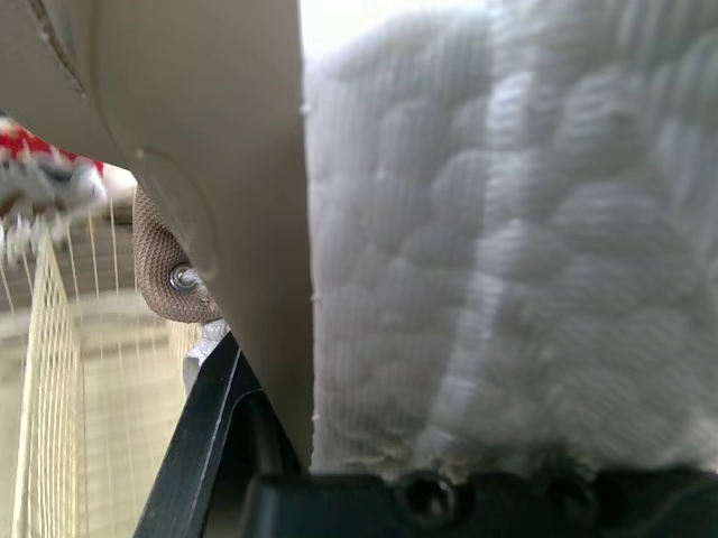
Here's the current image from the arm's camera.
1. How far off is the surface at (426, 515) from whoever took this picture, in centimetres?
5.0 cm
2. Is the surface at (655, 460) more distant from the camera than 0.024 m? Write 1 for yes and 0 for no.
1
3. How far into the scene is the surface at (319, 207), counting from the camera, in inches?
2.5 in
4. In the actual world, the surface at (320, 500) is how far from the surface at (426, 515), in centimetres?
1.3 cm
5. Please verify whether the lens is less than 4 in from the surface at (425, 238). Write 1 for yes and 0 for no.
1
